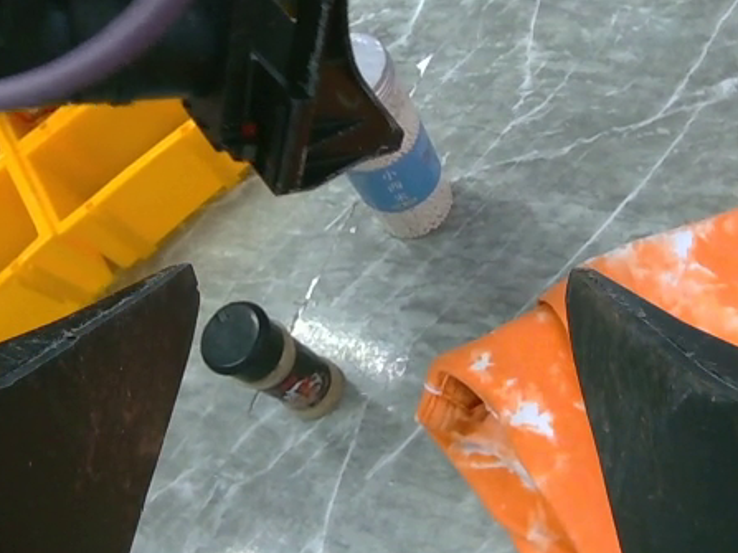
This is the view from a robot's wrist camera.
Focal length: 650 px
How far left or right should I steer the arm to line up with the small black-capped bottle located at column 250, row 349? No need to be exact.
Left by 7 cm.
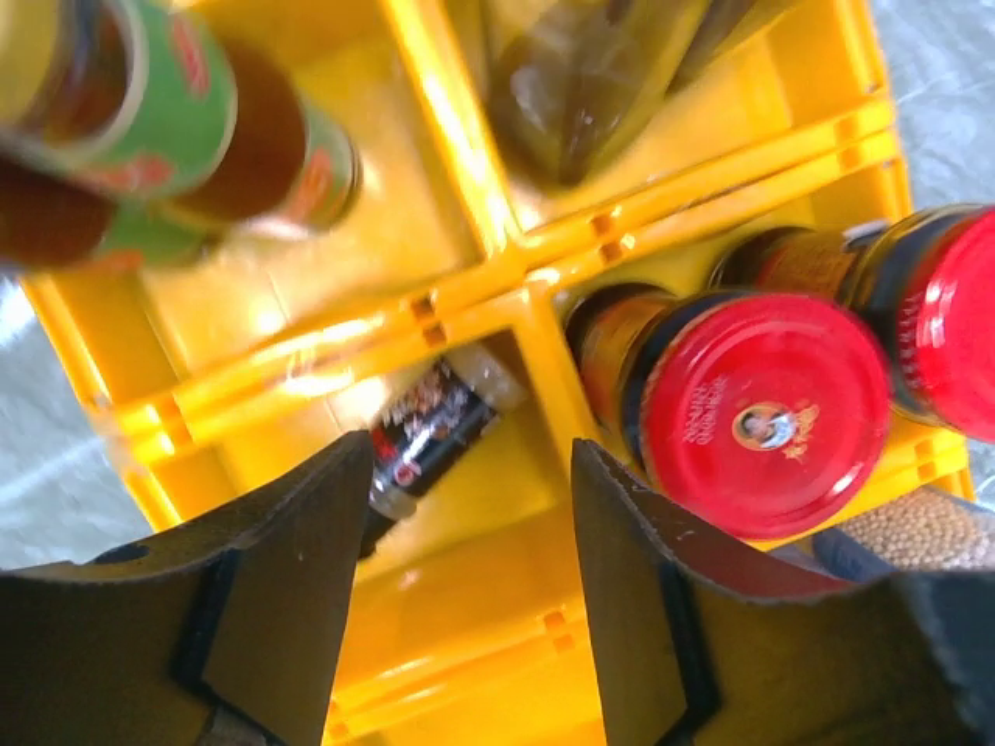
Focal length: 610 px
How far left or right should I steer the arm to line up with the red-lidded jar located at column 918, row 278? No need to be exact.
Right by 12 cm.
